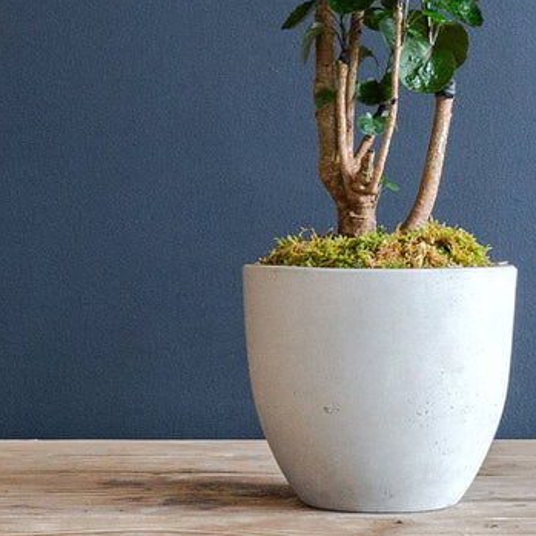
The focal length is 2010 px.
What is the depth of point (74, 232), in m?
2.27
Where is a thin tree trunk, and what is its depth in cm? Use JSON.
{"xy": [341, 126], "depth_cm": 187.7}
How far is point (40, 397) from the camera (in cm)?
225.2
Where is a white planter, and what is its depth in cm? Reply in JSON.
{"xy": [378, 378], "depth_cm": 175.2}
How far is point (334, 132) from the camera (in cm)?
188.6
